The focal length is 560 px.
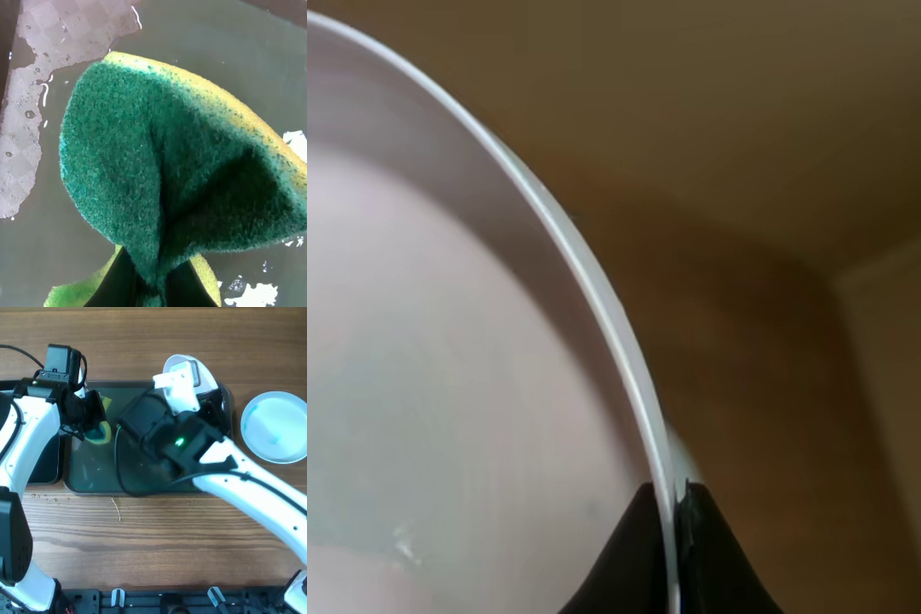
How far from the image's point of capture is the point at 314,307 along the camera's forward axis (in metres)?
0.136

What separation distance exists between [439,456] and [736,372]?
0.496 m

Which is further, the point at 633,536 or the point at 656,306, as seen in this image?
the point at 656,306

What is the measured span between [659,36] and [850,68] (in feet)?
0.630

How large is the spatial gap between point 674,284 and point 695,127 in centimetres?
16.3

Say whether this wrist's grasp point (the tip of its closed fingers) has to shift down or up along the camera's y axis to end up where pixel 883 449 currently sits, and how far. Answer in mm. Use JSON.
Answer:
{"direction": "down", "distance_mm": 156}

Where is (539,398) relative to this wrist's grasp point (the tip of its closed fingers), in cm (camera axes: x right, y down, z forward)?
(-2.4, -1.6, 1.9)

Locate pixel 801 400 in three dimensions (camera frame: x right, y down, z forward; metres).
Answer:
(0.226, 0.112, 0.648)

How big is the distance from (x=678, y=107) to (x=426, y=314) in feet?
1.507

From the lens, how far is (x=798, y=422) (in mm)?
622

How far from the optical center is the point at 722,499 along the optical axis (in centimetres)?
48.8

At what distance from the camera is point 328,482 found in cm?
13.8

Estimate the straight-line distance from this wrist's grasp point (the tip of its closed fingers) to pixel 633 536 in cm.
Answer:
2.4

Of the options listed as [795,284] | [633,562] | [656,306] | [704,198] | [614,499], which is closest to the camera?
[633,562]

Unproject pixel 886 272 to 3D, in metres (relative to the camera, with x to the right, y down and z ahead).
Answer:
(0.392, -0.050, 0.759)

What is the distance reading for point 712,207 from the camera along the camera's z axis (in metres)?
0.670

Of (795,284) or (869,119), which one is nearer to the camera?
(869,119)

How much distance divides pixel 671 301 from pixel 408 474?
0.459 meters

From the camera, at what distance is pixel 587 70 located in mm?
484

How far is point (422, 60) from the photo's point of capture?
1.516 feet

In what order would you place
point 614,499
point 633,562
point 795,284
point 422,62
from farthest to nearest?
point 795,284 > point 422,62 > point 614,499 > point 633,562

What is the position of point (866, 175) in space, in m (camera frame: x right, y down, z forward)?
(0.308, -0.162, 0.646)

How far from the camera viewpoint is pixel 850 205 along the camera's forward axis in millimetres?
696

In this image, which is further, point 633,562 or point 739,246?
point 739,246

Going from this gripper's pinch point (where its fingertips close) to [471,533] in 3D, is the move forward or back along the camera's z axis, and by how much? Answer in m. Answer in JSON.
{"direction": "forward", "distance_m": 0.026}

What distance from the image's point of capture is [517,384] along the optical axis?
0.378 feet

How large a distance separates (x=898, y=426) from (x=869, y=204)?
29.8cm
